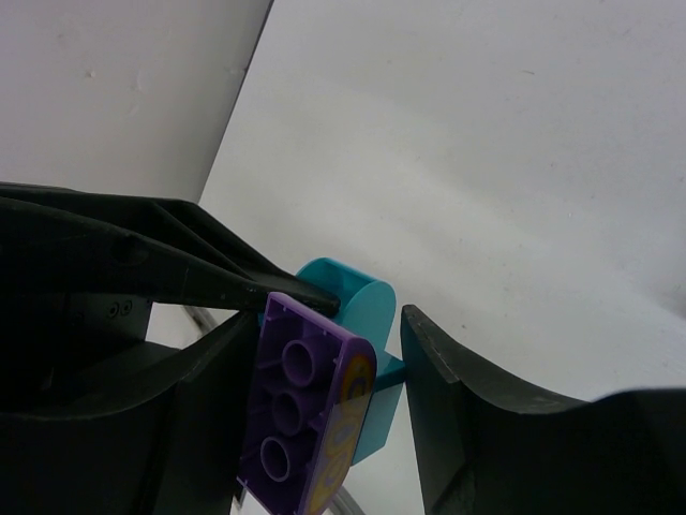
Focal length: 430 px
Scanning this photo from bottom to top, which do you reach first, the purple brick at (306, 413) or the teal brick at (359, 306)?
the purple brick
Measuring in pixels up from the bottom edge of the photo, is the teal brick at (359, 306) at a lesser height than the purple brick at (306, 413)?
no
